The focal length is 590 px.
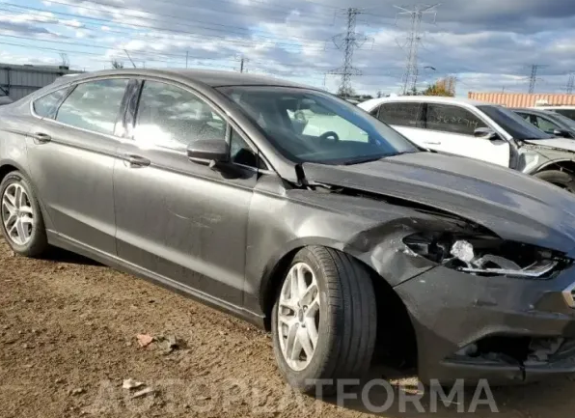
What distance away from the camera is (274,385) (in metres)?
3.10

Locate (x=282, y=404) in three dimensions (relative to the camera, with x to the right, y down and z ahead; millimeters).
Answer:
(-26, 964, 2912)

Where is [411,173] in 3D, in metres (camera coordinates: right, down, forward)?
(0.70, -0.20, 3.31)

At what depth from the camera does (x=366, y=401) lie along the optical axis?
117 inches

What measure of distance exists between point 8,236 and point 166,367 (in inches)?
99.2

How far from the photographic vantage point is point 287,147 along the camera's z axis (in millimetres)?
3385

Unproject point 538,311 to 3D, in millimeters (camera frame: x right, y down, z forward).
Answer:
(1138, 463, 2655)

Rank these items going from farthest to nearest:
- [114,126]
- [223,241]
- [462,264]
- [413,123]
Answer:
[413,123] > [114,126] > [223,241] > [462,264]

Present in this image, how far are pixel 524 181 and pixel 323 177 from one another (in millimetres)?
1315

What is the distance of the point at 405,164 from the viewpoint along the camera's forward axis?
3.57 metres

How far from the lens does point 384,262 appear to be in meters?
2.77

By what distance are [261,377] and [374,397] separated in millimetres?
607

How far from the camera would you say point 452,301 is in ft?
8.73

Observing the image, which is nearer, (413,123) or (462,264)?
(462,264)

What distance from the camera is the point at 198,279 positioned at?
3.53 metres

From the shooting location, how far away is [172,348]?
346 centimetres

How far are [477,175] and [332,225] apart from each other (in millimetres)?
1115

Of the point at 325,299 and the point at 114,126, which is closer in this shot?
the point at 325,299

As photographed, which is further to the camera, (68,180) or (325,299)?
(68,180)

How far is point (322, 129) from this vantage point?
12.9ft

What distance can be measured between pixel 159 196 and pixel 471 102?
639 cm

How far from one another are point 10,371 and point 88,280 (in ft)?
4.77

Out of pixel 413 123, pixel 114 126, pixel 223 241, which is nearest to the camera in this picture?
pixel 223 241
